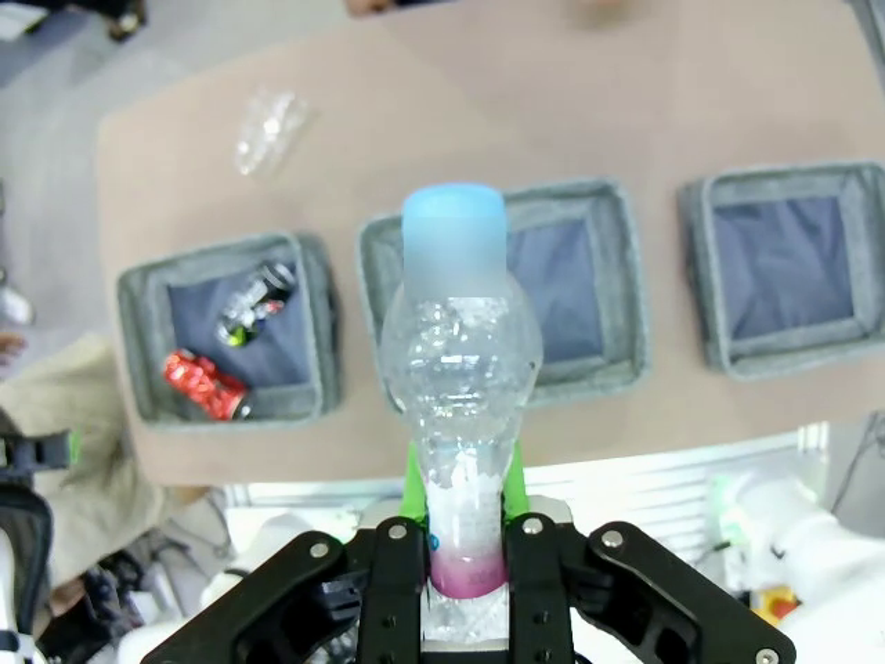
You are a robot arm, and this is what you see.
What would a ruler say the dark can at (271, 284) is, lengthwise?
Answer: I make the dark can at (271, 284) about 12.4 centimetres.
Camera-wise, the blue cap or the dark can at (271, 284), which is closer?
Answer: Should be the blue cap.
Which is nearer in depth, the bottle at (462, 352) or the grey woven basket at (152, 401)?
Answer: the bottle
